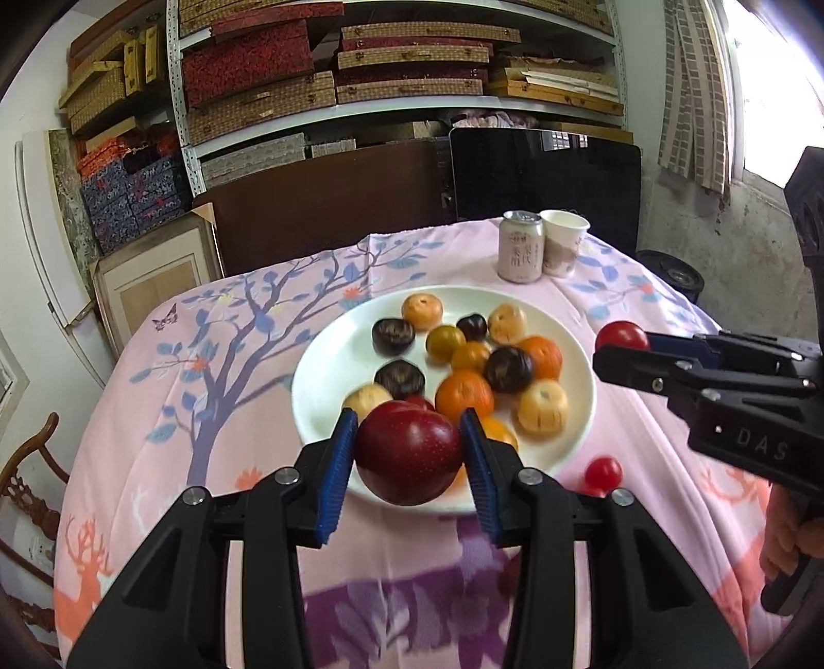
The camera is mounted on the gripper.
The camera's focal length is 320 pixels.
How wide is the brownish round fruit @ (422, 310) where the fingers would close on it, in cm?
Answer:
4.3 cm
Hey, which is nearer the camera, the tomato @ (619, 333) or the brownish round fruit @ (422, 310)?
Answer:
the tomato
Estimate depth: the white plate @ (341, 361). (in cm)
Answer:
30.4 cm
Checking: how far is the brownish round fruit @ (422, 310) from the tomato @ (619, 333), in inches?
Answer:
8.6 in
